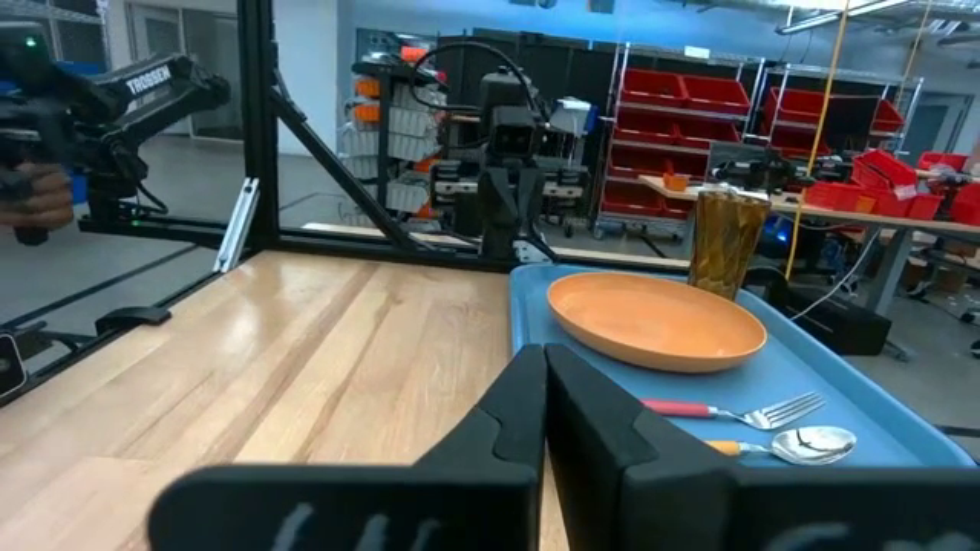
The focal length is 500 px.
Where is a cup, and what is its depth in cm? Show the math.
Pixel: (729, 215)
Edge pixels: (705, 289), (736, 195)
Apparent size = √((736 − 705)² + (289 − 195)²) = 99 px
Physical size ≈ 13.0 cm
Distance = focal length × physical size ÷ apparent size = 500 × 13.0 ÷ 99 = 65.7 cm
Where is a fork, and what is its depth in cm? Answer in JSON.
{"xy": [784, 412], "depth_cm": 44.9}
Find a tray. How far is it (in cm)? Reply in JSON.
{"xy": [793, 368], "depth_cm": 53.5}
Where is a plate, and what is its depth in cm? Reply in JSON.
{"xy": [654, 322], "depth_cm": 61.1}
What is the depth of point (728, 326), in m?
0.583
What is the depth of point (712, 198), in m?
0.635
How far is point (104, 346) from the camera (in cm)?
44.6
